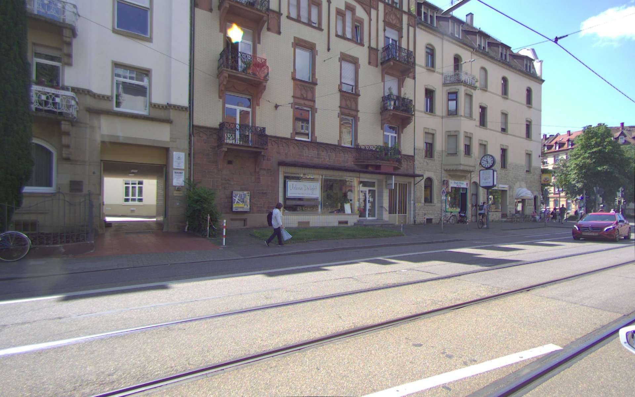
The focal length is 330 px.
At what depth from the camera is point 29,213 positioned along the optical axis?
1241 centimetres

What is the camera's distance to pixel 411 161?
82.4ft

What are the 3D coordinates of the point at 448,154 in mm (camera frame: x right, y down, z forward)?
(10596, -3715, 26852)

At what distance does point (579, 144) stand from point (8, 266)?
62.5 metres

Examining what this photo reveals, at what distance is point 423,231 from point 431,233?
1.03 meters

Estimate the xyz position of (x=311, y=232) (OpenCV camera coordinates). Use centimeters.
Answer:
(-37, 129, 1371)

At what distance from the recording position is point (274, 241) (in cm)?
1217

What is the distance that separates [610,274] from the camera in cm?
729

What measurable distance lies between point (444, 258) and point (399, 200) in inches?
620

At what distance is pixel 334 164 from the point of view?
19907 mm

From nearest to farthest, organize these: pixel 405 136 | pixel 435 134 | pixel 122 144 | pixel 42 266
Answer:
pixel 42 266, pixel 122 144, pixel 405 136, pixel 435 134

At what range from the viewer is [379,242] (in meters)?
13.4

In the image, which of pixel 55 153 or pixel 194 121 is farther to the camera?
pixel 194 121

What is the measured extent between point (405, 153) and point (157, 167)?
17072 mm

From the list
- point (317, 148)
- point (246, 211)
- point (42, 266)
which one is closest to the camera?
point (42, 266)

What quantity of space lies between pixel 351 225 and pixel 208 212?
7.55 metres

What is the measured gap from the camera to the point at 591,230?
16879 mm

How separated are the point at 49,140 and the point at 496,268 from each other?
16.2 m

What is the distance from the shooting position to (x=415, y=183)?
25.3 m

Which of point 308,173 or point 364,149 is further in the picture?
point 364,149

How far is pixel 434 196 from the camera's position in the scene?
2663 centimetres

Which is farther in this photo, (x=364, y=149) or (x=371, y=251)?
(x=364, y=149)

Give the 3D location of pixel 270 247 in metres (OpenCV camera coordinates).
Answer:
(-1.70, 1.53, 11.16)
